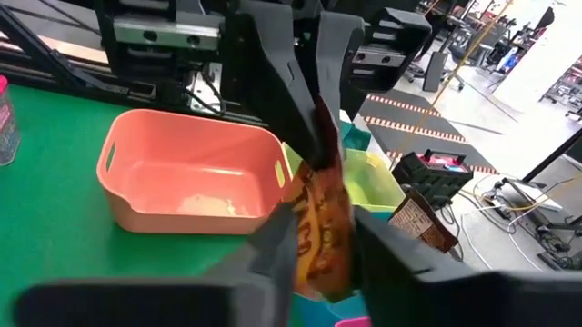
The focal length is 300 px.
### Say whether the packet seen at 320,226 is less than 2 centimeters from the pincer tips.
yes

